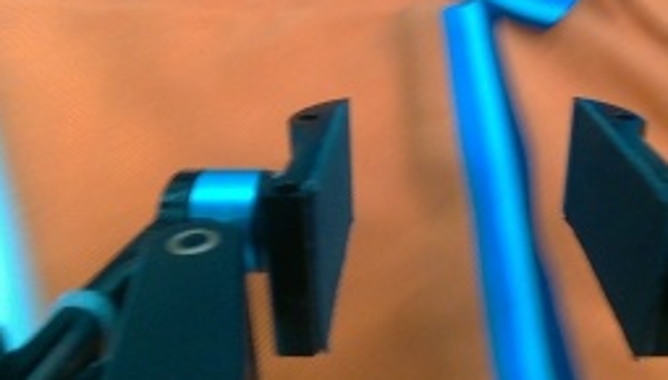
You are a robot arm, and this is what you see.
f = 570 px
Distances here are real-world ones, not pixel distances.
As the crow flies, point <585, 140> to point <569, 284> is 2.0 inches.
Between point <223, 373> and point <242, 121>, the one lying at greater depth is point <242, 121>.
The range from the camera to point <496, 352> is 4.8 inches.
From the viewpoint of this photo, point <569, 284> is 5.2 inches away.
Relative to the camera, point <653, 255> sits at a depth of 2.9 inches.
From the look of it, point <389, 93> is 6.3 inches from the camera.
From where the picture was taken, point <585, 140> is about 3.7 inches away.
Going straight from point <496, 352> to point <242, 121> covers 3.4 inches.
